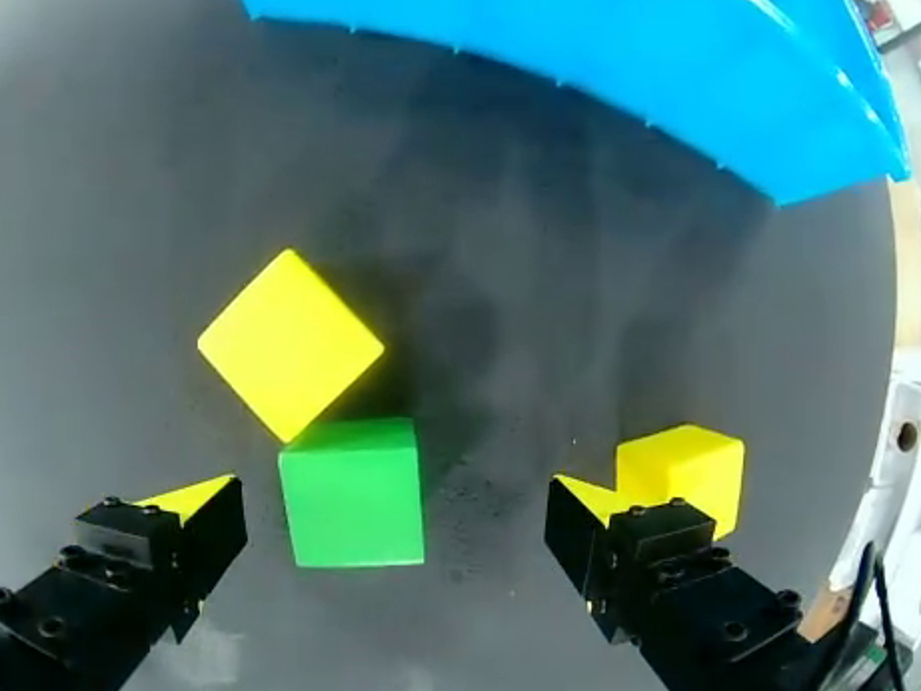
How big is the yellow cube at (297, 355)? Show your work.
Physical size ≈ 2.9 cm
Endpoints: (239, 294), (337, 397)
Apparent size = √((337 − 239)² + (397 − 294)²) = 142 px
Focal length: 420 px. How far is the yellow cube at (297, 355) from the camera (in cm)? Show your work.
Depth = focal length × physical size / apparent size = 420 × 2.9 / 142 = 8.6 cm
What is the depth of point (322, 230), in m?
0.11
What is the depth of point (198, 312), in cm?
11.0
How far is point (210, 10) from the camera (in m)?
0.11
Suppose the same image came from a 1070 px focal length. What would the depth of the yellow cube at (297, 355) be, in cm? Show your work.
Depth = focal length × physical size / apparent size = 1070 × 2.9 / 142 = 21.9 cm
